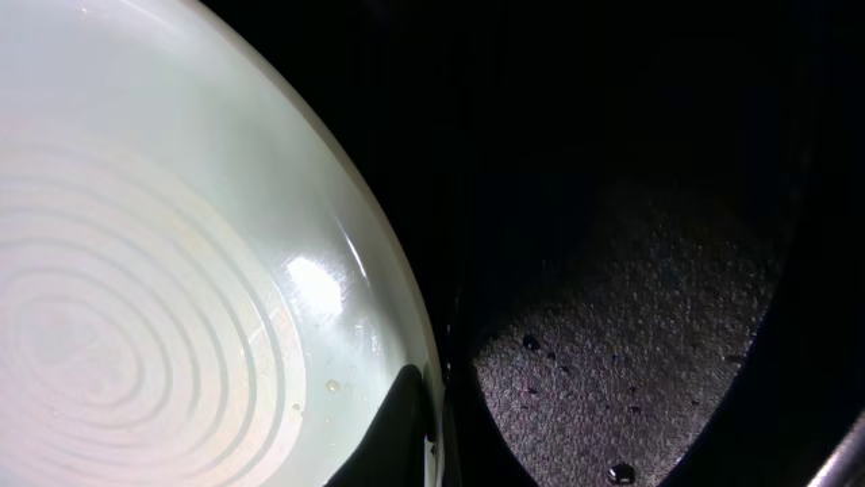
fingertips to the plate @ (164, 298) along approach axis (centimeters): 1.2
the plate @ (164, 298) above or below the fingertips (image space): above
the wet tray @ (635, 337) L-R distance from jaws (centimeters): 4.3 to the right
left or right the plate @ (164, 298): left
